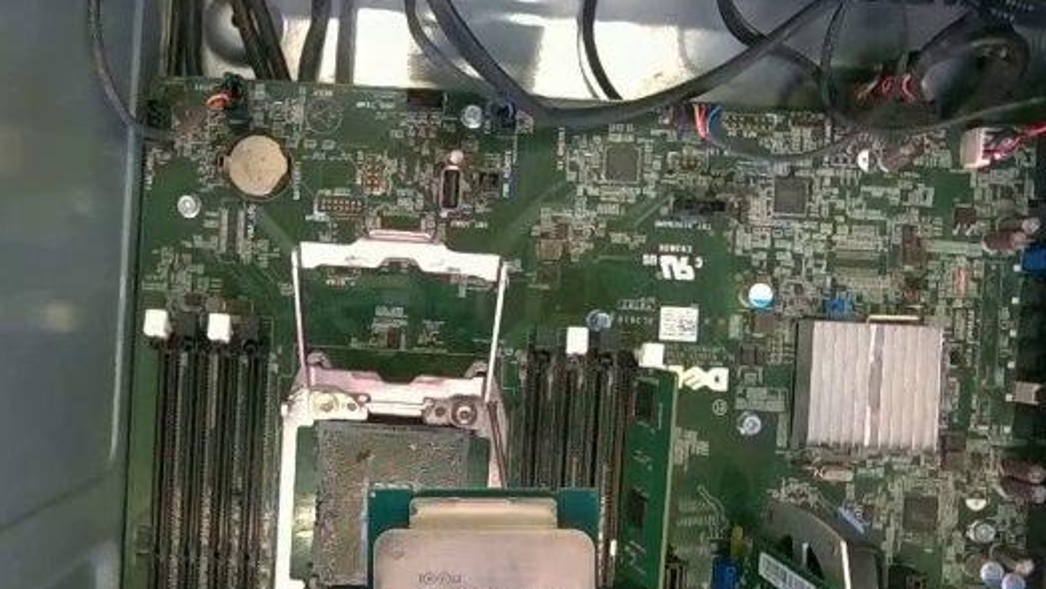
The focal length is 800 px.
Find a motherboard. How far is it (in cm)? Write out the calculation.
Position in the image: (410, 288)
Opposite edges: (134, 379), (1010, 441)
Size in the image = √((1010 - 134)² + (441 - 379)²) = 878 px
Actual size ≈ 30.0 cm
Distance from the camera = focal length · actual size / size in the image = 800 · 30.0 / 878 = 27.3 cm
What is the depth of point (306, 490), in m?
0.268
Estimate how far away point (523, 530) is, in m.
0.155
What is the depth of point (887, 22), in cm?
27.7
